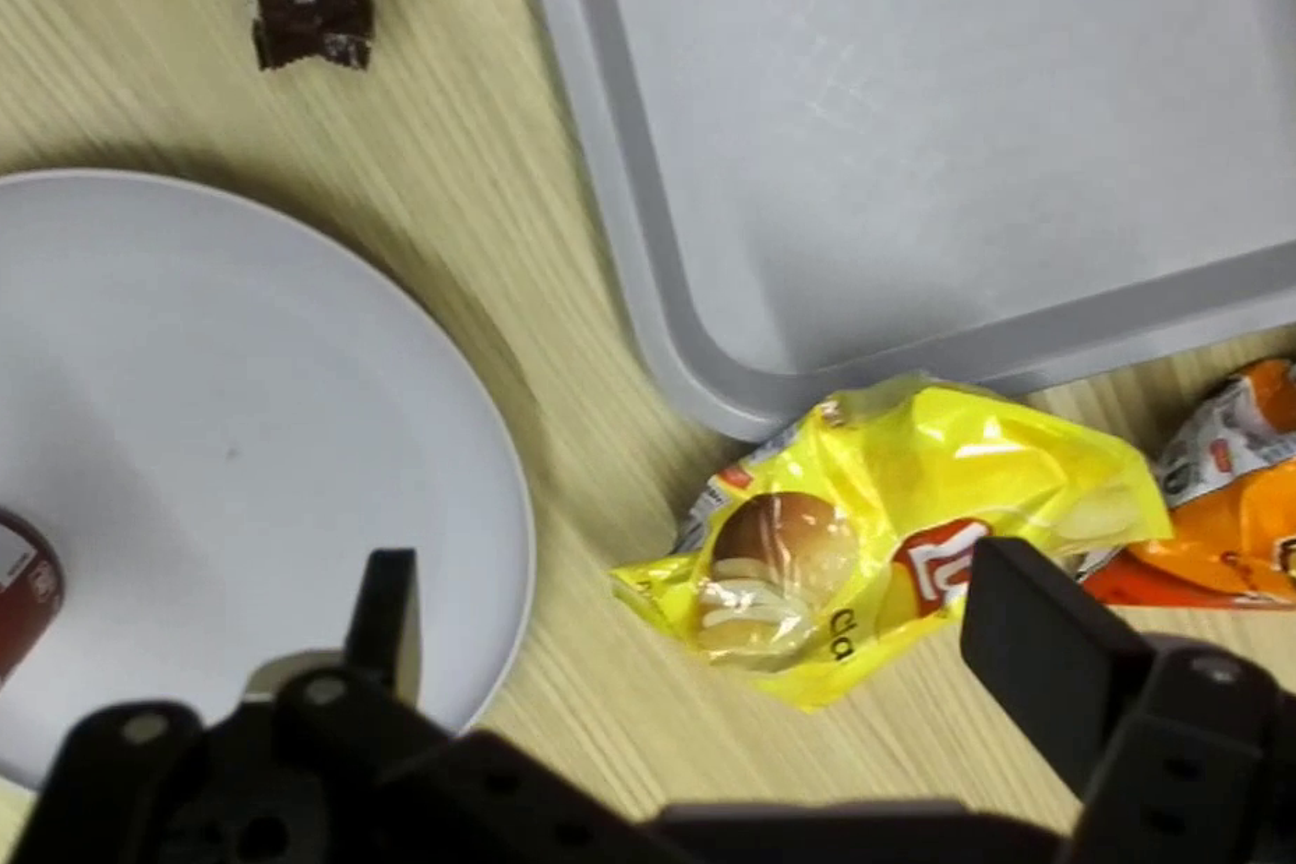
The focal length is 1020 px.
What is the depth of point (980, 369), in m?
0.322
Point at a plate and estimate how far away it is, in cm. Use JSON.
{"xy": [98, 352], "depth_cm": 33.8}
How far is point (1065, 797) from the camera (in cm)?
42.3
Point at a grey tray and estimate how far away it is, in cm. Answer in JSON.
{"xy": [998, 182], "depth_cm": 30.8}
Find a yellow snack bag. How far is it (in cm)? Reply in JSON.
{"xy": [811, 575], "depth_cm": 32.6}
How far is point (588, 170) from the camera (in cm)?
31.2
